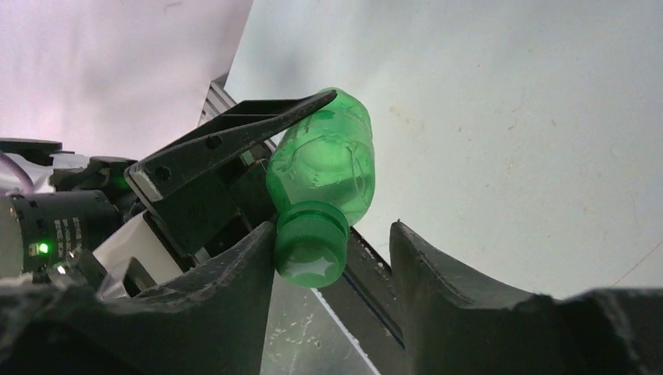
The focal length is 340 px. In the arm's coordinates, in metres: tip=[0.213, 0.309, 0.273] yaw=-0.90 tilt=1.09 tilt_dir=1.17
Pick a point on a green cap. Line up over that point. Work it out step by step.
Green cap: pixel (313, 228)
Spot straight below the gripper: (510, 205)
Offset right in the image ~ 0.007 m, ignoring height (the point only appears left of the landing spot because of the viewpoint)
Offset up in the image ~ 0.002 m
Image right, in the arm's axes = (cos(yaw), sin(yaw)) = (cos(-0.90), sin(-0.90)) = (0.622, -0.783)
Image up, in the arm's axes = (-sin(yaw), cos(yaw)) = (0.783, 0.622)
Move = offset right * image right + offset up * image up = 0.007 * (0.622, -0.783) + 0.002 * (0.783, 0.622) = (0.006, -0.004) m
Target = tip + move = (0.213, 0.309) + (0.006, -0.004) = (0.219, 0.305) m
Distance to move = sqrt(0.006**2 + (-0.004)**2) = 0.007 m
Already lined up (within 0.02 m)? 0.007 < 0.02, so yes
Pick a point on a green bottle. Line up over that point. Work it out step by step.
Green bottle: pixel (320, 171)
Spot straight below the gripper: (510, 205)
Offset right in the image ~ -0.019 m
Offset up in the image ~ 0.026 m
Image right, in the arm's axes = (cos(yaw), sin(yaw)) = (cos(-0.90), sin(-0.90)) = (0.622, -0.783)
Image up, in the arm's axes = (-sin(yaw), cos(yaw)) = (0.783, 0.622)
Move = offset right * image right + offset up * image up = -0.019 * (0.622, -0.783) + 0.026 * (0.783, 0.622) = (0.009, 0.031) m
Target = tip + move = (0.213, 0.309) + (0.009, 0.031) = (0.222, 0.340) m
Distance to move = sqrt(0.009**2 + 0.031**2) = 0.032 m
Already lined up (within 0.02 m)? 0.032 >= 0.02, so no
